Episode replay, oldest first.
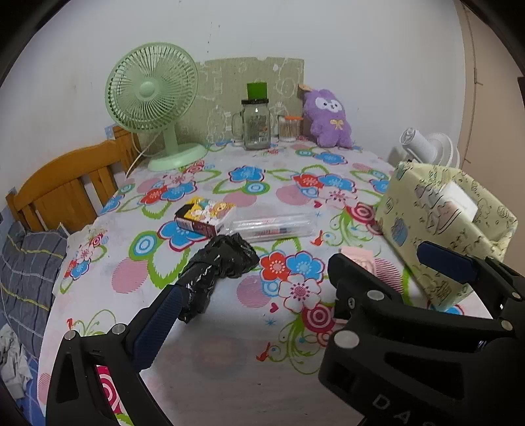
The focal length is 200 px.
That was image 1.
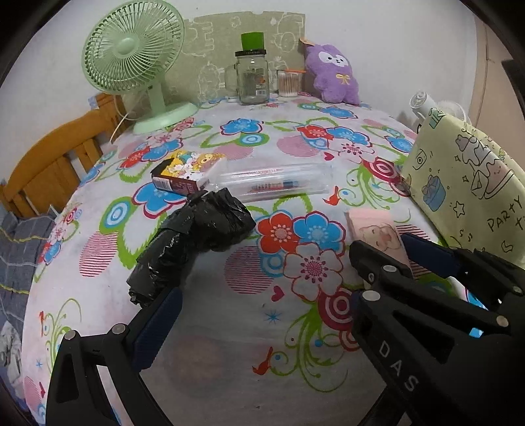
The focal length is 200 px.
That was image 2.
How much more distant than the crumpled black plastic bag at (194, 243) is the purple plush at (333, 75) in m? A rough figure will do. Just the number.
0.26

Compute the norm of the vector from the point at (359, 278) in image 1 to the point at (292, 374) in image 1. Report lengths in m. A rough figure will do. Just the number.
0.10

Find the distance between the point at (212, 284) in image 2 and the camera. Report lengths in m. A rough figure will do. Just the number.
0.13

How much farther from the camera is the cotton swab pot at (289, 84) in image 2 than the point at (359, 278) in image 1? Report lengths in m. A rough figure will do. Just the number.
0.35

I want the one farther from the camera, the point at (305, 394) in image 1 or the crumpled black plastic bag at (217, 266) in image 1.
crumpled black plastic bag at (217, 266) in image 1

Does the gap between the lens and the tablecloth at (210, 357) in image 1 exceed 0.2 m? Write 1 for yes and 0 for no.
0

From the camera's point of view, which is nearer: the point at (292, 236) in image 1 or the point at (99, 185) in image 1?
point at (292, 236) in image 1

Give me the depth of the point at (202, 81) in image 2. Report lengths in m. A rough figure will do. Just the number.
0.44

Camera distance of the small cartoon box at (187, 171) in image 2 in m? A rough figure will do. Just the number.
0.18

